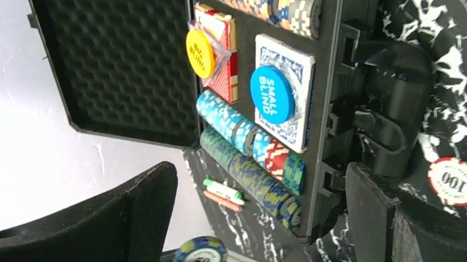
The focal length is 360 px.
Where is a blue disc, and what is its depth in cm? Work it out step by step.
Position in the image: (271, 90)
Opposite edges: (262, 66), (281, 123)
Size in pixels = sqrt((281 - 262)^2 + (123 - 66)^2) = 60 px
True size: about 4.9 cm
Depth = focal length * true size / size in pixels = 360 * 4.9 / 60 = 29.4 cm
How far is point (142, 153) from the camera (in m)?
0.747
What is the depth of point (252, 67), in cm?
34.3
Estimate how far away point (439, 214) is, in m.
0.090
